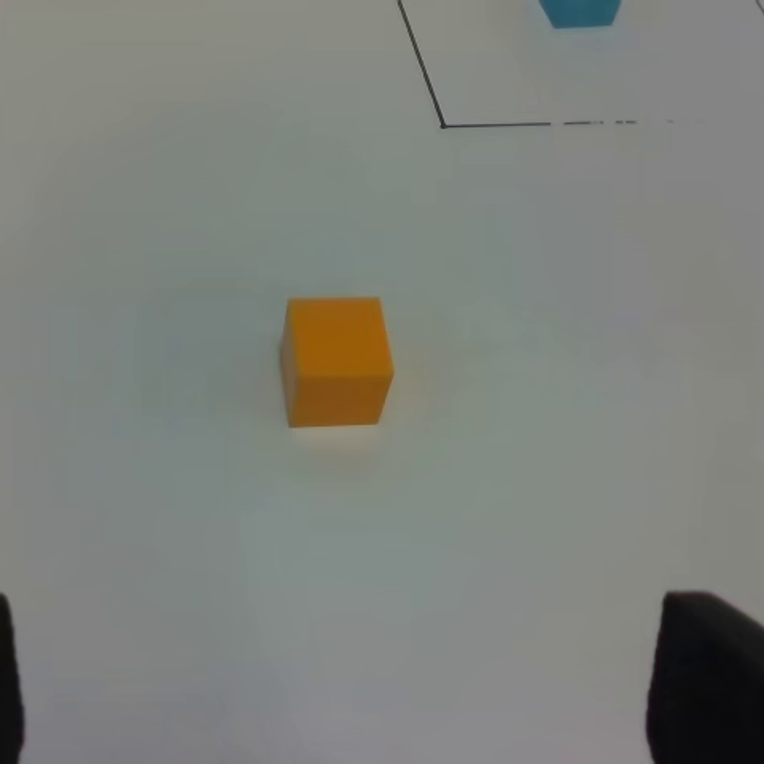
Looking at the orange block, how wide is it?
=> 45 mm
